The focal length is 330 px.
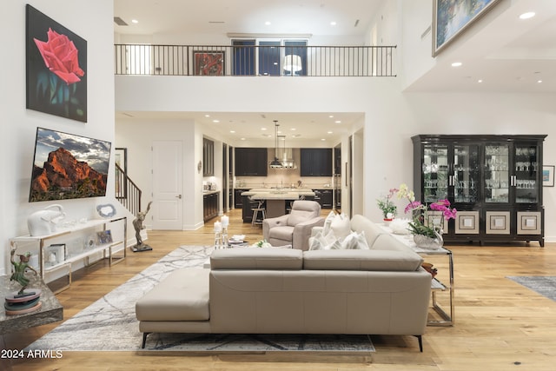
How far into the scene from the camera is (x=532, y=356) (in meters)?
2.62

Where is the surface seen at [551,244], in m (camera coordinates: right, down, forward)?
(5.63, 1.22, 6.83)

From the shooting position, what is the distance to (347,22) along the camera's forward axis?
29.3 ft

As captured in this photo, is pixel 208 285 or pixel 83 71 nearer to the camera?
pixel 208 285

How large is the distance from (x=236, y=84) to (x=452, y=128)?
4.68 meters

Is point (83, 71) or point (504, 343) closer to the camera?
point (504, 343)

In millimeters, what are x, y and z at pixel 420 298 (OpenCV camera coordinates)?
(1097, 872, 2559)

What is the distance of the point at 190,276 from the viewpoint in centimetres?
322

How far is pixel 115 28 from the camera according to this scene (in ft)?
30.2

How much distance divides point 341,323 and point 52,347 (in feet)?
7.74

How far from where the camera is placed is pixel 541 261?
5.55 m

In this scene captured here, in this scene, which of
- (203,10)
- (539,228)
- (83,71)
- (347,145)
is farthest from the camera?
(347,145)

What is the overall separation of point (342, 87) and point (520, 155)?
12.6 ft

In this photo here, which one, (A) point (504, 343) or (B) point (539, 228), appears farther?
(B) point (539, 228)

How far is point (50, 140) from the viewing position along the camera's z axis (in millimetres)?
4039

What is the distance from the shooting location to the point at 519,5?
3.35 m

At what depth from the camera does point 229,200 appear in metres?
13.3

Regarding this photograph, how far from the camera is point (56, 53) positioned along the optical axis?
14.0ft

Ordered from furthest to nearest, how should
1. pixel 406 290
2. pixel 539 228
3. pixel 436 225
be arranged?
pixel 539 228 → pixel 436 225 → pixel 406 290

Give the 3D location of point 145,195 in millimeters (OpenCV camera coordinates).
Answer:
(-3358, 264, 8398)

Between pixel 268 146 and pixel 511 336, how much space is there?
1140cm

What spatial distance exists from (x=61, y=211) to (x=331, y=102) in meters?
5.36

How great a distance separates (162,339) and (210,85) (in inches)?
220
